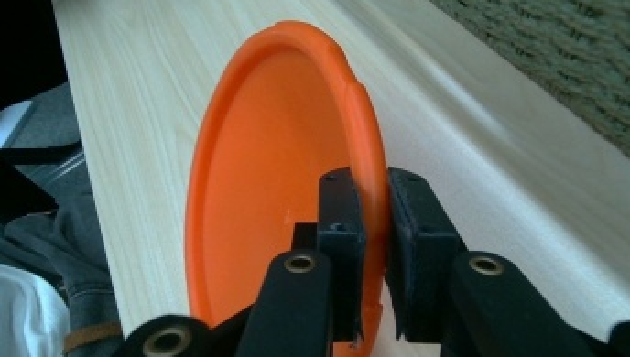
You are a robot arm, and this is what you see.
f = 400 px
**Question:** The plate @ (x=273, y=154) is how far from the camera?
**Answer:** 19 cm.

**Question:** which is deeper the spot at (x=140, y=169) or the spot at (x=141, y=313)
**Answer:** Probably the spot at (x=140, y=169).

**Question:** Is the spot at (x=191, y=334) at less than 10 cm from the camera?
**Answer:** yes

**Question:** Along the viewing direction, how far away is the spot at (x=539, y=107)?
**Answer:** 19 cm from the camera.

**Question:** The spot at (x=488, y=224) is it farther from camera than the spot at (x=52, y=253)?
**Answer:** no

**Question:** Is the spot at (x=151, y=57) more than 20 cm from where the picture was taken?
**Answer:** yes

